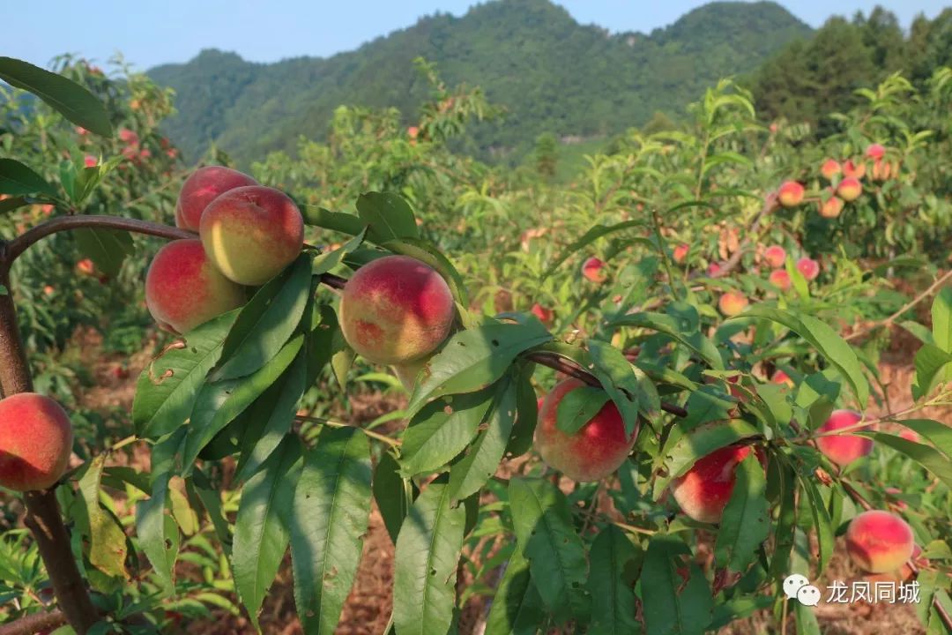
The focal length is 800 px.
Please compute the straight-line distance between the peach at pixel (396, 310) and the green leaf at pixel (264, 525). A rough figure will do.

149 millimeters

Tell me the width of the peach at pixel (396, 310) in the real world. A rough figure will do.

69 millimeters

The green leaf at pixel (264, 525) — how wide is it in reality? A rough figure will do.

32 millimeters

